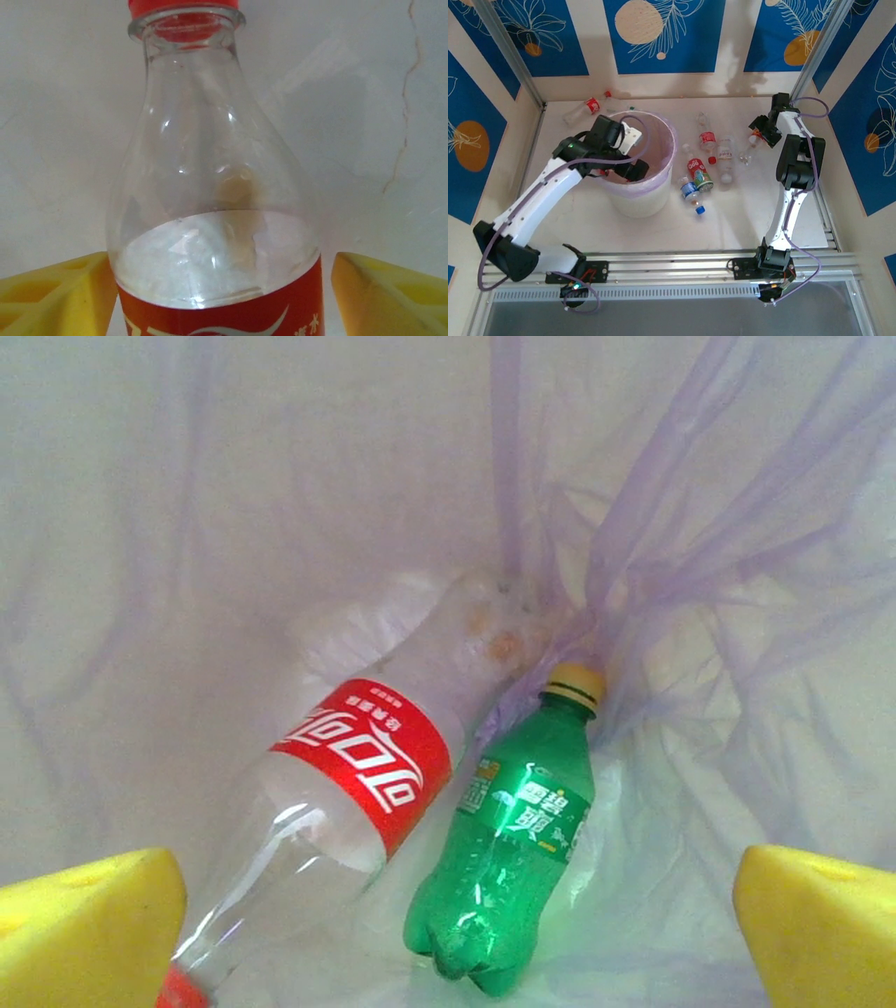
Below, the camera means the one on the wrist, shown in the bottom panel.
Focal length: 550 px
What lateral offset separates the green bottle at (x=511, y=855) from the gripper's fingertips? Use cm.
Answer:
The lateral move that lines the hand up with the green bottle at (x=511, y=855) is 2.7cm to the right.
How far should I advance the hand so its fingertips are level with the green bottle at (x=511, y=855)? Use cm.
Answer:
The fingertips would draw even with the green bottle at (x=511, y=855) after a forward move of 12.6cm.
